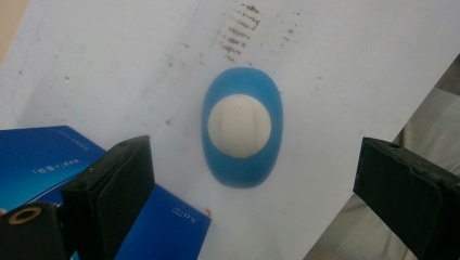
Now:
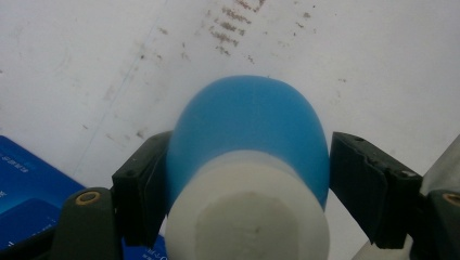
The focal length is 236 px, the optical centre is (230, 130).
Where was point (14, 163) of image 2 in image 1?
[79, 143]
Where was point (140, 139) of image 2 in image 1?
[168, 125]
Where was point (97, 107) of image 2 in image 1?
[136, 102]
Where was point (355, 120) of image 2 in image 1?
[330, 108]
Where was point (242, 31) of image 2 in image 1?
[243, 44]
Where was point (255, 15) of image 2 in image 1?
[253, 32]
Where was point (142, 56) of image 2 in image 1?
[170, 64]
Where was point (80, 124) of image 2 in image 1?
[124, 115]
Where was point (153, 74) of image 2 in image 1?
[178, 77]
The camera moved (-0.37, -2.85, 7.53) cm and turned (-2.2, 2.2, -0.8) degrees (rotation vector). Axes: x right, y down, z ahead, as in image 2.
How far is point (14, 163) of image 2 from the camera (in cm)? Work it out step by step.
In image 1: (79, 143)
Lens distortion: small
With the camera's turn undone = (79, 143) rotated by (2.2, -2.2, 0.8) degrees = (66, 132)
Shift in x = 66 - 14 = 52 px
Pixels from centre = 66 - 230 = -164 px
Depth = (focal length · move right - pixels from centre · move ahead) / shift = (236 · (-0.37) - (-164) · 7.53) / 52 = (-87.32 - (-1234.92)) / 52 = 1147.6 / 52 = 22.1 cm
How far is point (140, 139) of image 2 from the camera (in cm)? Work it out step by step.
In image 1: (168, 125)
Lens distortion: small
With the camera's turn undone = (168, 125) rotated by (2.2, -2.2, 0.8) degrees = (158, 115)
Shift in y = 115 - 139 = -24 px
Pixels from centre = 115 - 130 = -15 px
Depth = (focal length · move down - pixels from centre · move ahead) / shift = (236 · (-2.85) - (-15) · 7.53) / (-24) = (-672.6 - (-112.95)) / (-24) = -559.65 / (-24) = 23.3 cm
